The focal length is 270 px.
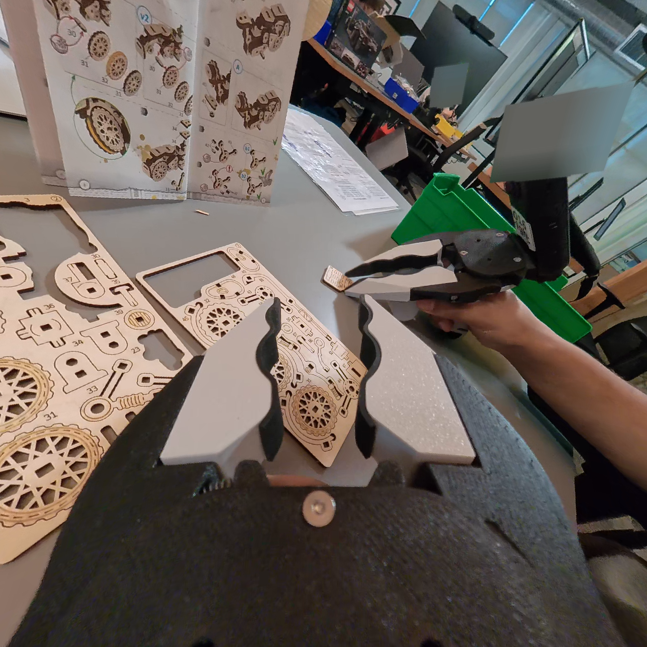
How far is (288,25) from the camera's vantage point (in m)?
0.213

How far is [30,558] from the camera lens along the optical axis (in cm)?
9.1

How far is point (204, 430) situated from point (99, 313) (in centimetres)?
12.3

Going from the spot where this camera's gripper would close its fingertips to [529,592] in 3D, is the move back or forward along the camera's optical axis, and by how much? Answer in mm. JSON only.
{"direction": "back", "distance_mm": 112}

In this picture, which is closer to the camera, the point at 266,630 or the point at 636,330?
the point at 266,630

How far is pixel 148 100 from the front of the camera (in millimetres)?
173

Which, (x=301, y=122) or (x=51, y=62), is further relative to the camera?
(x=301, y=122)

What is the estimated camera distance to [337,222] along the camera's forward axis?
0.364 metres

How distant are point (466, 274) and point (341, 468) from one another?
0.626 ft

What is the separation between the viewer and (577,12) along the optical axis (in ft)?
13.490

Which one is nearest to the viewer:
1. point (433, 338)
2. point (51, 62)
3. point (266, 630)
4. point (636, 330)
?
point (266, 630)

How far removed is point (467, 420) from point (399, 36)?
9.561ft

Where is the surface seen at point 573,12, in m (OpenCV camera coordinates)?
(3.818, -4.744, 4.142)

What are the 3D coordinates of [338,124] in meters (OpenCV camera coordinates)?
(0.143, -1.891, 2.580)

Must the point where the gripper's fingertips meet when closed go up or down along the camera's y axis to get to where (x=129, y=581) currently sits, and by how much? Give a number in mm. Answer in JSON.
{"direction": "down", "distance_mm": 54}

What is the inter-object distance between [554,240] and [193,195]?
0.298m

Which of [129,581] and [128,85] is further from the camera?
[128,85]

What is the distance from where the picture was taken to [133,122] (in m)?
0.172

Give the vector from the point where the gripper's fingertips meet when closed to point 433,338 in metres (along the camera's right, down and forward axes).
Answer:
(0.131, 0.032, 0.172)

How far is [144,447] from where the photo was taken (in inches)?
2.53

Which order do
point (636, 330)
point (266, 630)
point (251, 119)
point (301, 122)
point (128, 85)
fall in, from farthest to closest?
1. point (636, 330)
2. point (301, 122)
3. point (251, 119)
4. point (128, 85)
5. point (266, 630)

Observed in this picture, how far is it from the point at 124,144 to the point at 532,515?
25.7 cm

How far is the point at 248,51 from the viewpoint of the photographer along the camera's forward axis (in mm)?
205

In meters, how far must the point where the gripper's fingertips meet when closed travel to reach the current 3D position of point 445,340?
0.245

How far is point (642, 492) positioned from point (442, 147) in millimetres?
3971

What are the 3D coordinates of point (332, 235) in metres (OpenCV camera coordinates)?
(0.011, -0.109, 0.335)

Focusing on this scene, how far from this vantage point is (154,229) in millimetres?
195
